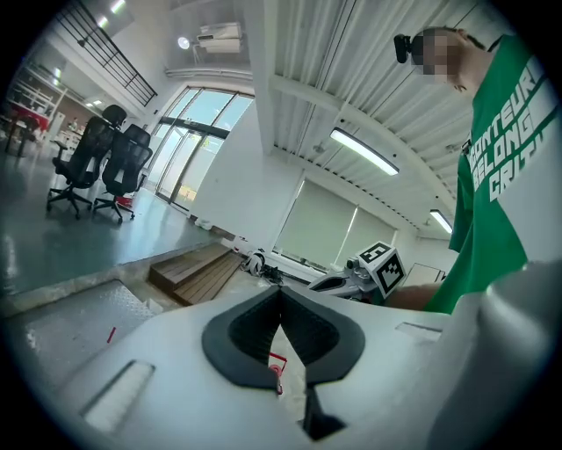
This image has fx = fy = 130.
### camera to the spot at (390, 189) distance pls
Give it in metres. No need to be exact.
Approx. 2.57 m

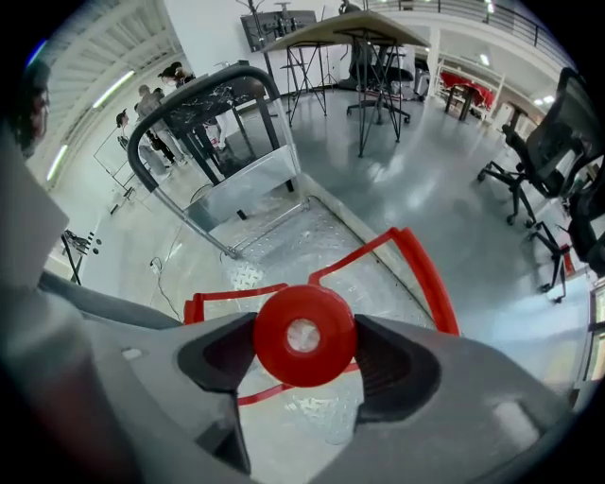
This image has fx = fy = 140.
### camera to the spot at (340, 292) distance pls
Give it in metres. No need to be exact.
Approx. 0.57 m

